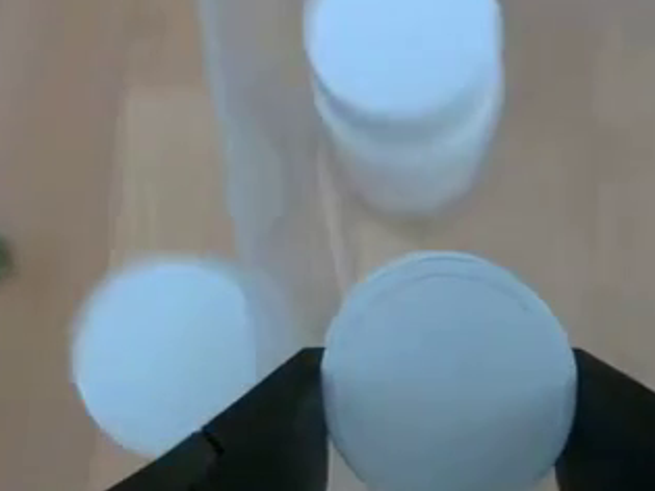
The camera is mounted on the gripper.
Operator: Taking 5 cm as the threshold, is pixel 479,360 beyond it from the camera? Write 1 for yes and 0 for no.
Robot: 1
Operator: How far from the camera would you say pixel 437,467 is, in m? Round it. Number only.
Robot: 0.09
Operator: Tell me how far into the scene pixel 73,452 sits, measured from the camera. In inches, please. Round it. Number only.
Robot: 7
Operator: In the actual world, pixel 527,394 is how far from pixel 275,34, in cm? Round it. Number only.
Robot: 15
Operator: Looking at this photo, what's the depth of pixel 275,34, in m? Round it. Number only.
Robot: 0.20
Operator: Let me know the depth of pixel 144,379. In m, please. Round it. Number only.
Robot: 0.12
